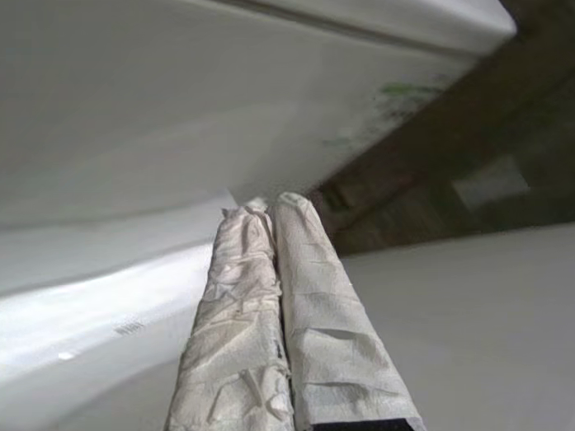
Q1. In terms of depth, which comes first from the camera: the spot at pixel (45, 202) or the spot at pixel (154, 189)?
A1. The spot at pixel (45, 202)

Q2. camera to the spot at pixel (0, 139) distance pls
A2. 201 millimetres

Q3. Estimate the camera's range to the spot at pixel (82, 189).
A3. 268 millimetres

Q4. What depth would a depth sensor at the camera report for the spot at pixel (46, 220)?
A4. 272 millimetres

